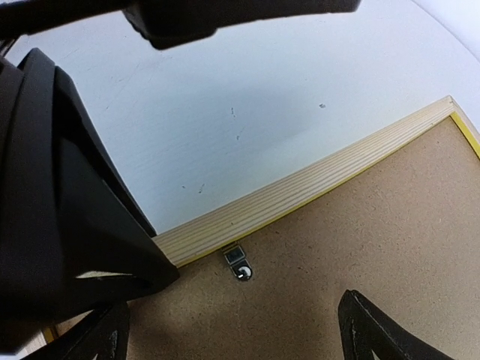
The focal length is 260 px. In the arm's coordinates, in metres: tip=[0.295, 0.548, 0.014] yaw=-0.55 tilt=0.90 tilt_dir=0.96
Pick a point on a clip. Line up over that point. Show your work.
Clip: pixel (240, 264)
Going straight down, the gripper lands at: (230, 309)
Gap right in the picture ~ 0.004 m
Gap up in the picture ~ 0.021 m
Picture right, in the arm's axes = (cos(yaw), sin(yaw)) = (cos(-0.55), sin(-0.55)) = (0.853, -0.523)
Picture up, in the arm's axes = (-sin(yaw), cos(yaw)) = (0.523, 0.853)
Move = gap right * picture right + gap up * picture up = 0.004 * (0.853, -0.523) + 0.021 * (0.523, 0.853) = (0.014, 0.016) m
Goal = tip + move = (0.295, 0.548) + (0.014, 0.016) = (0.309, 0.564) m
Distance to move = sqrt(0.014**2 + 0.016**2) = 0.021 m
Lined up before moving (within 0.02 m)? 0.021 >= 0.02, so no
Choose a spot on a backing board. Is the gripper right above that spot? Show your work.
Backing board: pixel (375, 240)
Going straight down, the gripper lands at: (230, 309)
Gap right in the picture ~ 0.079 m
Gap up in the picture ~ 0.030 m
Picture right, in the arm's axes = (cos(yaw), sin(yaw)) = (cos(-0.55), sin(-0.55)) = (0.853, -0.523)
Picture up, in the arm's axes = (-sin(yaw), cos(yaw)) = (0.523, 0.853)
Move = gap right * picture right + gap up * picture up = 0.079 * (0.853, -0.523) + 0.030 * (0.523, 0.853) = (0.083, -0.016) m
Goal = tip + move = (0.295, 0.548) + (0.083, -0.016) = (0.378, 0.532) m
Distance to move = sqrt(0.083**2 + (-0.016)**2) = 0.085 m
Lined up (within 0.02 m)? 0.085 >= 0.02, so no
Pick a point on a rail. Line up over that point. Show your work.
Rail: pixel (314, 184)
Going straight down, the gripper lands at: (230, 309)
Gap right in the picture ~ 0.045 m
Gap up in the picture ~ 0.062 m
Picture right, in the arm's axes = (cos(yaw), sin(yaw)) = (cos(-0.55), sin(-0.55)) = (0.853, -0.523)
Picture up, in the arm's axes = (-sin(yaw), cos(yaw)) = (0.523, 0.853)
Move = gap right * picture right + gap up * picture up = 0.045 * (0.853, -0.523) + 0.062 * (0.523, 0.853) = (0.071, 0.029) m
Goal = tip + move = (0.295, 0.548) + (0.071, 0.029) = (0.366, 0.577) m
Distance to move = sqrt(0.071**2 + 0.029**2) = 0.077 m
Lined up before moving (within 0.02 m)? 0.077 >= 0.02, so no
